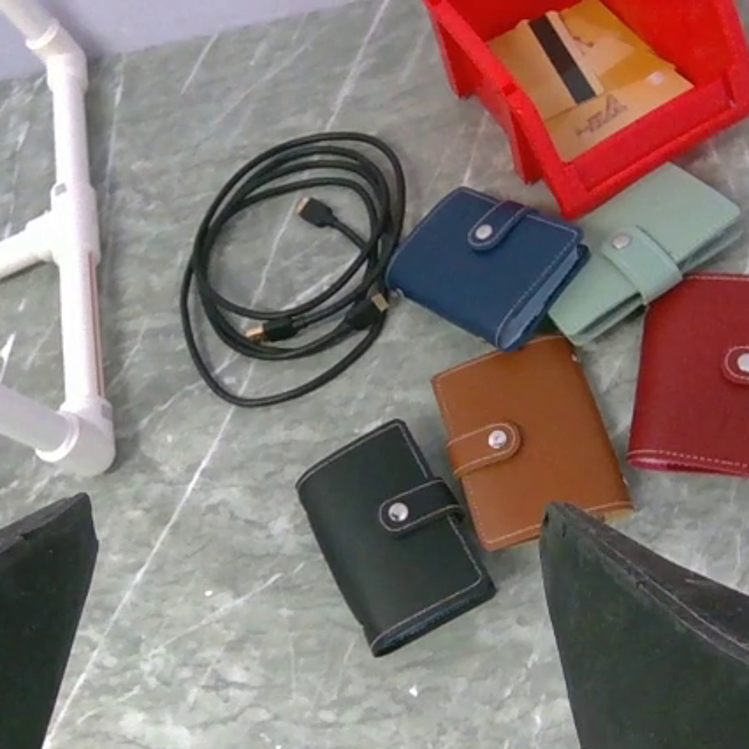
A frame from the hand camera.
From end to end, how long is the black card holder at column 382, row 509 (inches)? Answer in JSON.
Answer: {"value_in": 4.2}
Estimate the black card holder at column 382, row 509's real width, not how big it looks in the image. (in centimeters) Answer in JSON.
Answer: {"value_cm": 7.6}
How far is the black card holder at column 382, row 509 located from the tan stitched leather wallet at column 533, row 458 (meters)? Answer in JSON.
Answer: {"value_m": 0.081}
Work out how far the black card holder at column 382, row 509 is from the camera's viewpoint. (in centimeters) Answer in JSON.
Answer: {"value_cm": 39.3}
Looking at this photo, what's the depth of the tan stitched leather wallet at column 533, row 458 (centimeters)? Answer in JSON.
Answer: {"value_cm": 38.8}
